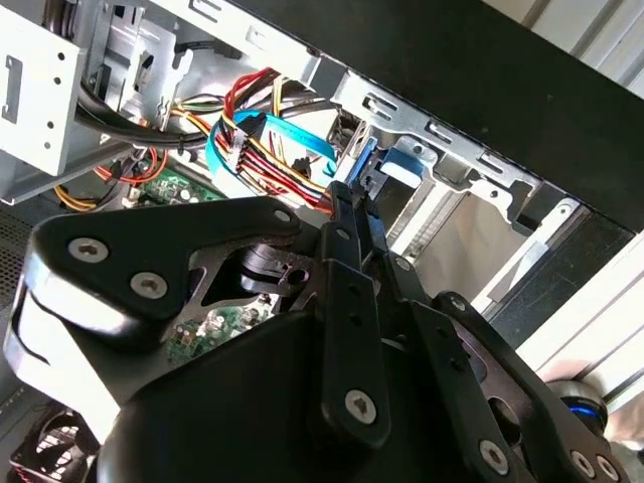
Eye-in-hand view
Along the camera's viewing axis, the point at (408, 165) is 15 centimeters out.
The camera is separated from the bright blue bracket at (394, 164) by 15 centimeters.
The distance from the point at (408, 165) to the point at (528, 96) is 5 centimeters.
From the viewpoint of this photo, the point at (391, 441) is 7 centimeters away.
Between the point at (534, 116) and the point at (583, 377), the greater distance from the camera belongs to the point at (583, 377).
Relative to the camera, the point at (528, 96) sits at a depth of 13 centimeters.
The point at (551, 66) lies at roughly 12 centimeters from the camera.
